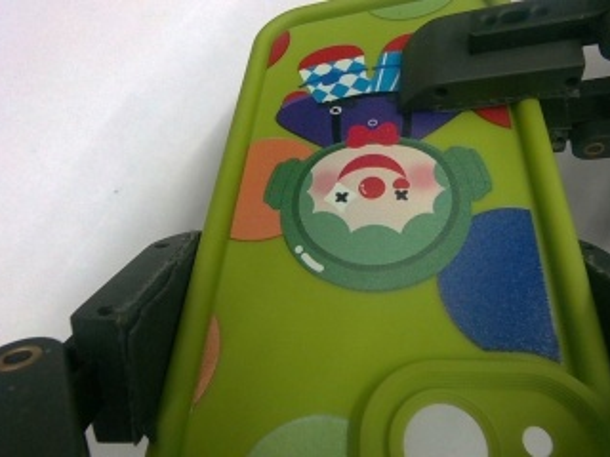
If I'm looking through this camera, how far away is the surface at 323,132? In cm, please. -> Estimated at 8.7 cm.
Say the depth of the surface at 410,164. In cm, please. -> 7.9 cm, roughly.
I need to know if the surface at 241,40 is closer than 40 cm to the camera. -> yes
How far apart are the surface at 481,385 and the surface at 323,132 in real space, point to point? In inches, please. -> Around 2.2 in.
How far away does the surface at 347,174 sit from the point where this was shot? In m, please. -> It's about 0.081 m away.
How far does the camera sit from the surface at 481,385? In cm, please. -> It's about 6.0 cm away.
